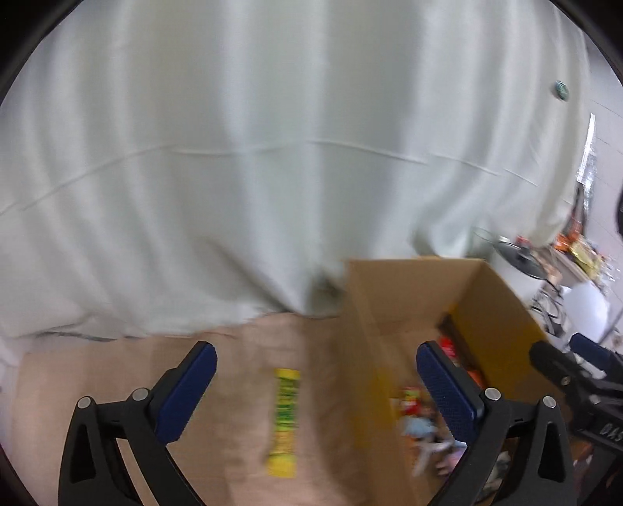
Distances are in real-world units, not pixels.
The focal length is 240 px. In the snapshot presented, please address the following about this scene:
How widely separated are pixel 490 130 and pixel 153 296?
25.76 inches

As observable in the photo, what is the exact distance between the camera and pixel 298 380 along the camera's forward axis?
323 millimetres

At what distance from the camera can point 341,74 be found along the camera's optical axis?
0.198 m

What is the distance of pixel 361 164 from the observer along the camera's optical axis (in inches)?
10.79

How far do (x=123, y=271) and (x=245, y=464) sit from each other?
32.2cm

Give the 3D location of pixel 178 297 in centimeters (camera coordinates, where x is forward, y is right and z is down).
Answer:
(36.2, -23.9, 4.4)

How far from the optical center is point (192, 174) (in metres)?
0.209

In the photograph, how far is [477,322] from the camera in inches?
12.61

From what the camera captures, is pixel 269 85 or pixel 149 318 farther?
pixel 149 318

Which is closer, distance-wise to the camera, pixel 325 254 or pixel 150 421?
pixel 150 421

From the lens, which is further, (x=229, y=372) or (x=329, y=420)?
(x=229, y=372)

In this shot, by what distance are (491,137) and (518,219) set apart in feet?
1.303

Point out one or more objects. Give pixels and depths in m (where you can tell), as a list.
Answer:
- white curtain (234,156): 0.198 m
- open cardboard box (502,308): 0.274 m
- tan tabletop (97,366)
- yellow-green snack packet (284,422): 0.257 m

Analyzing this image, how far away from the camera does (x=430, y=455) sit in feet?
0.732

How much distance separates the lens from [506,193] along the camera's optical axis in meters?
0.475

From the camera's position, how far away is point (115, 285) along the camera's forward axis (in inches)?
10.86

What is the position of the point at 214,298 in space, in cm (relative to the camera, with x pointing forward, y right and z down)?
(40.3, -18.4, 4.7)

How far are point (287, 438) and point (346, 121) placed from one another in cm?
38.5
